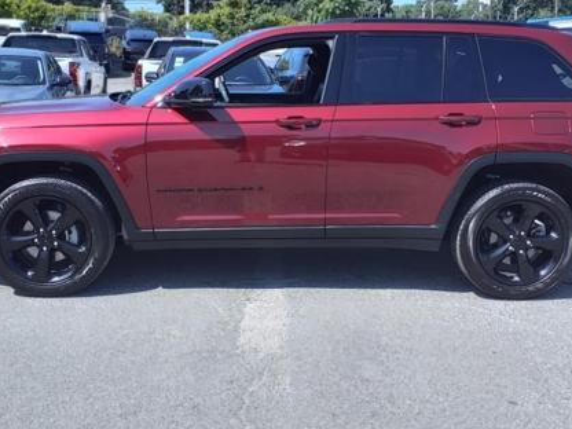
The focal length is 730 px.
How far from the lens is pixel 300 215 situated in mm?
4935

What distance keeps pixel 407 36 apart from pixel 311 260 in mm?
1957

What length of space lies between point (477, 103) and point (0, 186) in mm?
3316

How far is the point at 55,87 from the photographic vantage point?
1019 centimetres

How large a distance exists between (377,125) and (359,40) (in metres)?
0.62

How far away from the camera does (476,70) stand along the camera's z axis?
499 cm

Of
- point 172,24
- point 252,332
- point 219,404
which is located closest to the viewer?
point 219,404

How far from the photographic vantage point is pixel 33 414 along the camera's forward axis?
3.45m

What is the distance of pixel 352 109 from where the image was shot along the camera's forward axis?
485 cm

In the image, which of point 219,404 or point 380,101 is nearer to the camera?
point 219,404

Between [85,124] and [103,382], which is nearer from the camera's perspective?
[103,382]

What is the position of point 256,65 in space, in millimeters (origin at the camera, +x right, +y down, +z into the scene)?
(-371, -1871, 9104)

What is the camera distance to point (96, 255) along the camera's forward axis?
4.94 meters

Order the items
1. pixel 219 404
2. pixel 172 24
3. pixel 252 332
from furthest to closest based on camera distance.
pixel 172 24
pixel 252 332
pixel 219 404

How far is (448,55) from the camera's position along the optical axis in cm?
498

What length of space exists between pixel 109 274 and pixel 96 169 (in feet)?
3.36

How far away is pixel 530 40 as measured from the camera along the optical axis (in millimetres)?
5047

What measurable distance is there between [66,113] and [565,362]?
343 cm

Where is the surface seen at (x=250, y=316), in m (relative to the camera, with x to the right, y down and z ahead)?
(-0.22, 0.65, 4.70)

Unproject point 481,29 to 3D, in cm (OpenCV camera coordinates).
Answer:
(135, -128, 503)

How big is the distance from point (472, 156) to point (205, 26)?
42.6 m

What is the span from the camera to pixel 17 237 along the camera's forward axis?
195 inches
